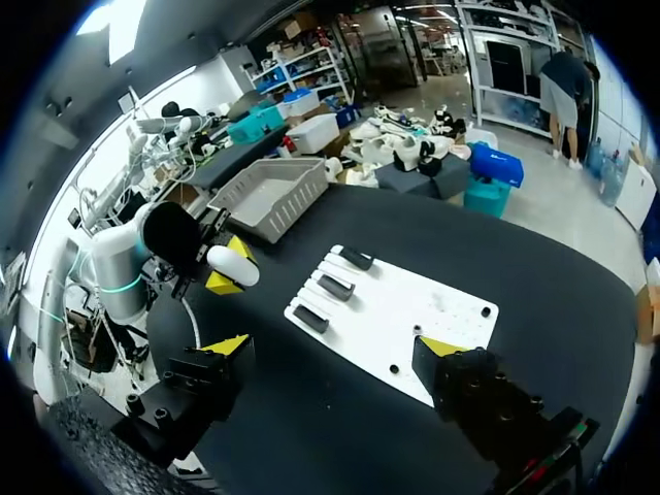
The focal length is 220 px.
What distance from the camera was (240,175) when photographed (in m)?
0.658

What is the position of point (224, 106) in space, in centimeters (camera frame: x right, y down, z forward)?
(-232.4, -321.6, 332.0)

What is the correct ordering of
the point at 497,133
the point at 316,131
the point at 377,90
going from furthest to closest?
the point at 377,90
the point at 497,133
the point at 316,131

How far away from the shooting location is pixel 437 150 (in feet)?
2.206

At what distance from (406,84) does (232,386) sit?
5.230 metres

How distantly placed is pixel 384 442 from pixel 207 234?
1.127 feet

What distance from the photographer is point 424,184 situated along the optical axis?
2.105 ft

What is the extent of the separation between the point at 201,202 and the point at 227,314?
3.026 metres

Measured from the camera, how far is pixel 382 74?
3.143m

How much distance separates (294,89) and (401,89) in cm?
230.8

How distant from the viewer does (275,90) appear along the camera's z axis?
11.095 ft

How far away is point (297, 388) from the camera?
27.4 centimetres

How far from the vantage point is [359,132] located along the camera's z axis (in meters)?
1.219

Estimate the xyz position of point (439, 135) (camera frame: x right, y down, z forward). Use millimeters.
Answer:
(563, -662, 931)

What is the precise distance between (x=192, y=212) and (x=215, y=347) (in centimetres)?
330.3

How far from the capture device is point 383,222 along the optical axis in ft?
1.350

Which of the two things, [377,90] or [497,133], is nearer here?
[497,133]

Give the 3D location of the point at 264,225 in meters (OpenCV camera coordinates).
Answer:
(-0.146, -0.070, 0.435)

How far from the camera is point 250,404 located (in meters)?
0.273

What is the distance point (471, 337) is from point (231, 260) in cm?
29.3

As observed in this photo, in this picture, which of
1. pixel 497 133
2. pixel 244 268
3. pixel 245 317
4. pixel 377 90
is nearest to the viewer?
pixel 244 268

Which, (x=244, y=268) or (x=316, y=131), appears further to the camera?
(x=316, y=131)

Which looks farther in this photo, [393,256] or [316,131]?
[316,131]
